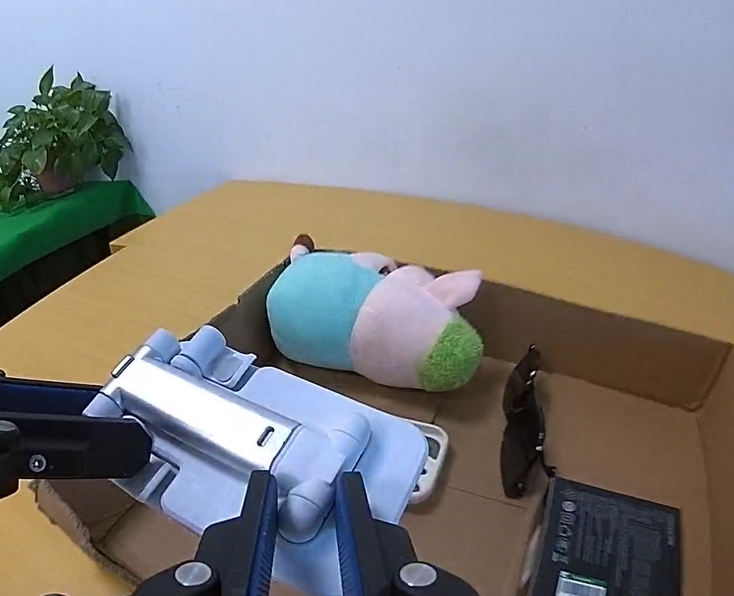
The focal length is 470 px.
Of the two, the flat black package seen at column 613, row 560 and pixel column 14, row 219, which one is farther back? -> pixel column 14, row 219
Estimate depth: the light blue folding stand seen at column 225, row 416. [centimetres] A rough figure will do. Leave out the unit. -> 13
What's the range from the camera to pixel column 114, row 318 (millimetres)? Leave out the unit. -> 512
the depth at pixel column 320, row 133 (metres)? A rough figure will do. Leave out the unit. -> 0.94
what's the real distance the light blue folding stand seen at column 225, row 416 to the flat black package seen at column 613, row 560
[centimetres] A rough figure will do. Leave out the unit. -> 23
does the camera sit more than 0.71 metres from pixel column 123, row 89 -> yes
